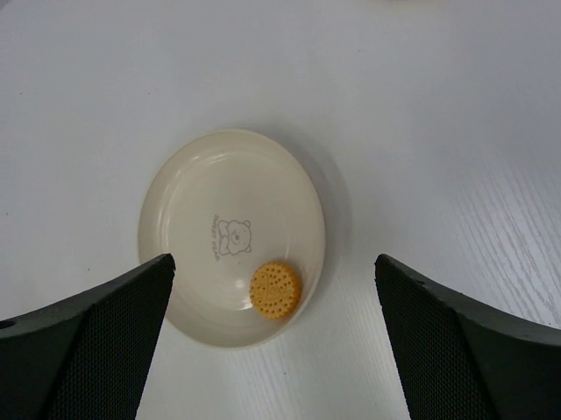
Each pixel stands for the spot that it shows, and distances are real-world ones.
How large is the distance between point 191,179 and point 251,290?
0.126m

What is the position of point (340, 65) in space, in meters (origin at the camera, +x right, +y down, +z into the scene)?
(0.053, -0.130, 0.300)

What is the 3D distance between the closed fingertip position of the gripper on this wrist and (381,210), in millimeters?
156

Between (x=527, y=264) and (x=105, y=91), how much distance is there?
468 millimetres

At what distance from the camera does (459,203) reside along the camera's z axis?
0.255m

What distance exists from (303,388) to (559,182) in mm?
251

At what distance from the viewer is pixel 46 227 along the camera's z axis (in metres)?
0.449

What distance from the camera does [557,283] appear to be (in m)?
0.229

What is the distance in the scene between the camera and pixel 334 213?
11.55 inches

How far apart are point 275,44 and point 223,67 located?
60mm

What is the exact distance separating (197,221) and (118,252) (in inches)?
4.75

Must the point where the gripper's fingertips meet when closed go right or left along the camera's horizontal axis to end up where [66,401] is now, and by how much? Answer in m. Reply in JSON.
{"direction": "left", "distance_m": 0.043}

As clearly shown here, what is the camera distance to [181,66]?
373 mm

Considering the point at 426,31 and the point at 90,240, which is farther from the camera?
the point at 90,240

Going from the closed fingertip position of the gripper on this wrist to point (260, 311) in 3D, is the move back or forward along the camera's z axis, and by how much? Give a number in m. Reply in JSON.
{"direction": "forward", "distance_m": 0.143}

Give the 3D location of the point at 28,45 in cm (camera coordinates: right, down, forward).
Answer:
(-36.5, -24.4, 49.2)

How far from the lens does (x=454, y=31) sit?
0.264m

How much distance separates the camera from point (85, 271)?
41.3 cm

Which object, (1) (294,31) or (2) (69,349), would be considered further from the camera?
(1) (294,31)

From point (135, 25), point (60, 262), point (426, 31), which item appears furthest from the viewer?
point (60, 262)

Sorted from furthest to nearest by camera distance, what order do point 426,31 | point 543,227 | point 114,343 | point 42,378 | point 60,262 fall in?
point 60,262
point 426,31
point 543,227
point 114,343
point 42,378

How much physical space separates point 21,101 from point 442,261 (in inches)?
22.98

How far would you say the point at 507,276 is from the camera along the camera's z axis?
24.0cm

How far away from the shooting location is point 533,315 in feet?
0.765

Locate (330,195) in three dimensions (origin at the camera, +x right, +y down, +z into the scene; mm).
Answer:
(43, -15, 296)

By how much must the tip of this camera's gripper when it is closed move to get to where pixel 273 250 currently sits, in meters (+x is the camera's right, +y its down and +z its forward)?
(-0.002, 0.014, 0.158)

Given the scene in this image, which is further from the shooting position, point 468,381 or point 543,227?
point 543,227
